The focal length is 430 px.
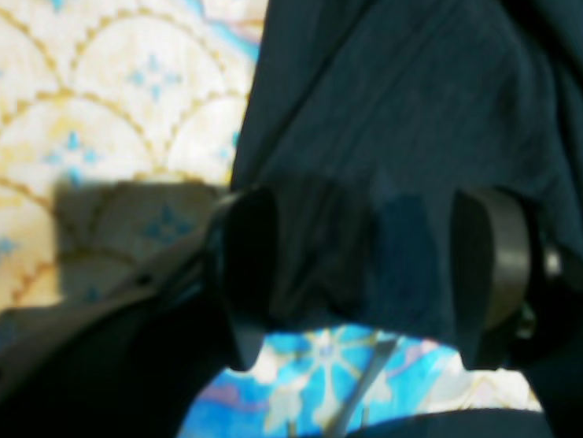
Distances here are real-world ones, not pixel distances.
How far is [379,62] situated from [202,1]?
0.053m

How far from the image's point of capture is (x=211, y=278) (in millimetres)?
84

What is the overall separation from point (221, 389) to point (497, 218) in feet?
0.317

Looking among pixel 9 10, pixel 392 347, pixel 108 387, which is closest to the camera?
pixel 108 387

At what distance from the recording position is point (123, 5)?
0.387 feet

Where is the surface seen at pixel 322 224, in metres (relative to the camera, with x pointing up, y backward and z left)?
(-0.002, -0.126, -0.010)

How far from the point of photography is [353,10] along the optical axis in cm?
13.5

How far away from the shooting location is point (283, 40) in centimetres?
13.0

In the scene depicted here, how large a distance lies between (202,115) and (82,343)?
75mm

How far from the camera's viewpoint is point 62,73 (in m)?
0.117

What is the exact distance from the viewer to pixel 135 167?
0.407 feet

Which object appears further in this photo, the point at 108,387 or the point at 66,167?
the point at 66,167

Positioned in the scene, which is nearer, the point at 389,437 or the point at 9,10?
the point at 9,10

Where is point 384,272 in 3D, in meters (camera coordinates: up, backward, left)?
(-0.017, -0.130, -0.029)

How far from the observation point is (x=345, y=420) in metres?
0.140

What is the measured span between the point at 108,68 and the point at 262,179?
4.5cm

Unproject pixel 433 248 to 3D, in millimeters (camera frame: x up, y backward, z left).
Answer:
(-9, -130, -45)

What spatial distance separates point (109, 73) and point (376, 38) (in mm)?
77

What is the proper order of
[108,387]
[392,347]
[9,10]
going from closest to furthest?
[108,387] < [9,10] < [392,347]

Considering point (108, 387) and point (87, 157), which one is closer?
point (108, 387)

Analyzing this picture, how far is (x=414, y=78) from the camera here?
130 millimetres

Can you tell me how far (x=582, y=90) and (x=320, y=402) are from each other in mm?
139

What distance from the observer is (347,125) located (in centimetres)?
12.9
